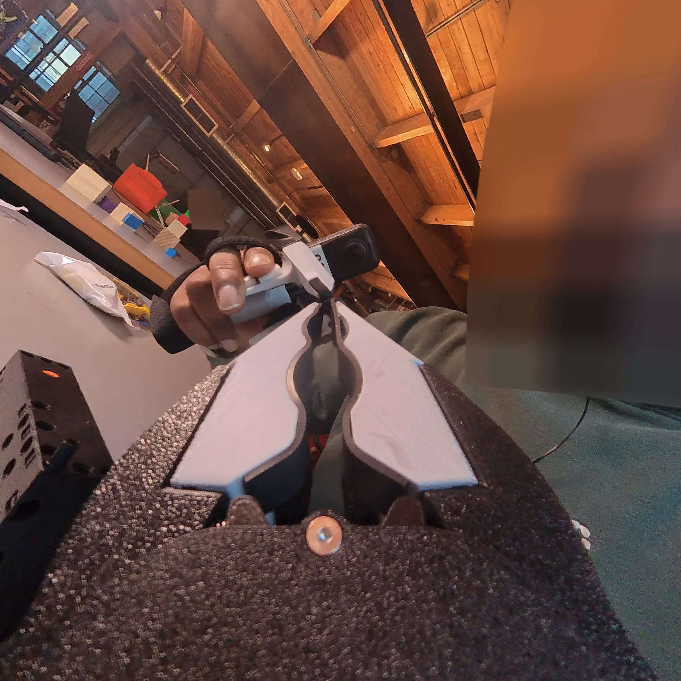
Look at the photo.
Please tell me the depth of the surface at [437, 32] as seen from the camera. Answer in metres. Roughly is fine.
2.6

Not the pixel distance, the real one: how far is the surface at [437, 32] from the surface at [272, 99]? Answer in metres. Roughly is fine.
1.7

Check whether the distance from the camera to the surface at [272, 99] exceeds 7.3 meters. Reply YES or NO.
NO.

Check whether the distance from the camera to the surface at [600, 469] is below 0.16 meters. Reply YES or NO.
NO.

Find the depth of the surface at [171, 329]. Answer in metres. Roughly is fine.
0.2

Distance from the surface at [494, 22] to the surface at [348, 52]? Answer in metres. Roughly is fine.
1.7

